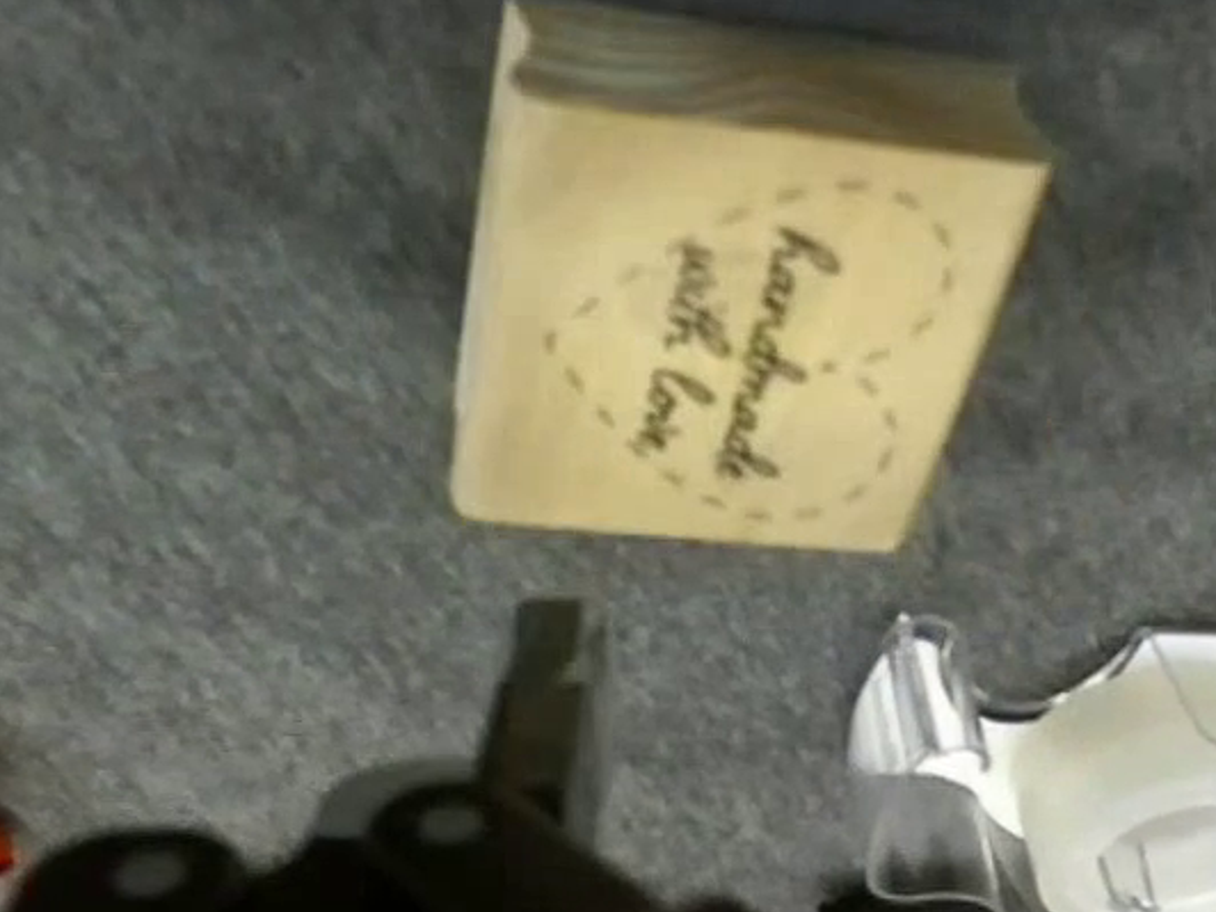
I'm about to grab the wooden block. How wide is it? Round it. 5 cm
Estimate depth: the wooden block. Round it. 15 cm
